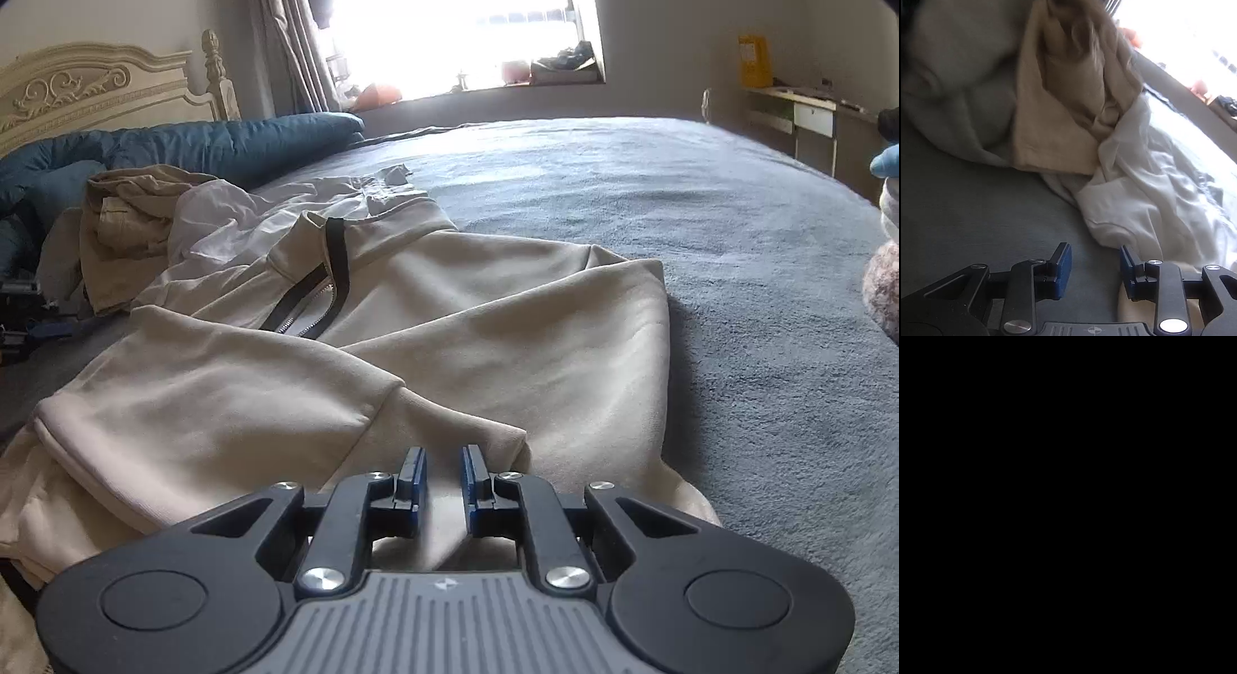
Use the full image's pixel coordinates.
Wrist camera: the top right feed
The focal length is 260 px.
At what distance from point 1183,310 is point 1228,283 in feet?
0.08

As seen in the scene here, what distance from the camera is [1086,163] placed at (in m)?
0.33

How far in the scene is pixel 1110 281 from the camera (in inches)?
8.66

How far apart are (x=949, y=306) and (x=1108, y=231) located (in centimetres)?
20.3

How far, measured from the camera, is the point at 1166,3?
197.1cm

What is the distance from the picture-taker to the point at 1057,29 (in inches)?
11.35

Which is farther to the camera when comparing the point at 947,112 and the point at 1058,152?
the point at 1058,152

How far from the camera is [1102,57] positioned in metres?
0.31

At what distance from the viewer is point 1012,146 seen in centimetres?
25.0

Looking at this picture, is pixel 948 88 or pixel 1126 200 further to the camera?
pixel 1126 200

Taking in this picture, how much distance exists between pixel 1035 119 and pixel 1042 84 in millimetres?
54

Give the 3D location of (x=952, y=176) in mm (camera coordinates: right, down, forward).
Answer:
(-103, 6, 218)

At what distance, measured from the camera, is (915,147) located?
21.5cm

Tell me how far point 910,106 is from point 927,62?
0.05 m

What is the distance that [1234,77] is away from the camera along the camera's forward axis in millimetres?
2138

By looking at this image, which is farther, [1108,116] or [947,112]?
[1108,116]

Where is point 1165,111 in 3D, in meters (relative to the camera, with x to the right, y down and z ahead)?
(0.393, -0.241, 1.030)
